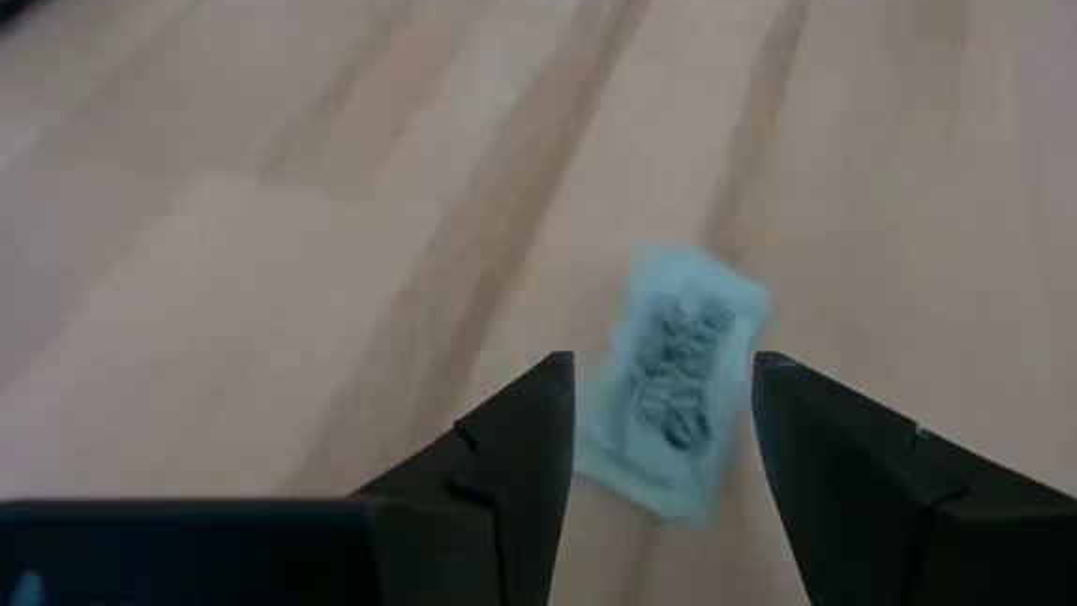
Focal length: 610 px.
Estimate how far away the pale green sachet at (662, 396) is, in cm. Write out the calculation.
Real span ~ 5.4 cm
Opposite edges: (629, 499), (708, 254)
Span in the image = sqrt((708 - 629)**2 + (499 - 254)**2) = 257 px
Depth = focal length * real span / span in the image = 610 * 5.4 / 257 = 12.8 cm
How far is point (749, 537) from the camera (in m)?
0.116
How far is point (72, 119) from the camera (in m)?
0.172
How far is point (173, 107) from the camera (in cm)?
17.3
